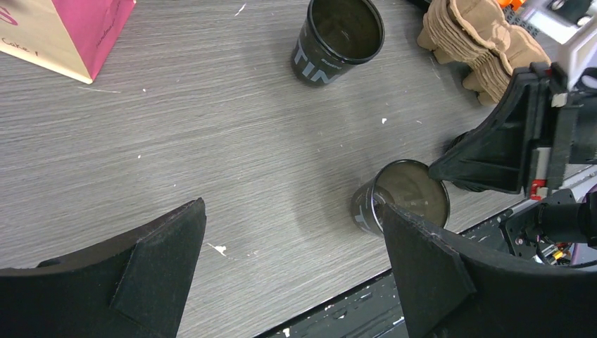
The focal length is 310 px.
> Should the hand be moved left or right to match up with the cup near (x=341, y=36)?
Right.
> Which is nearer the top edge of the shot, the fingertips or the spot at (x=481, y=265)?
The fingertips.
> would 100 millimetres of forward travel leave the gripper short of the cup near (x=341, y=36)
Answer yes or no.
yes
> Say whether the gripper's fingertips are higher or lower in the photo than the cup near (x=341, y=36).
Lower.
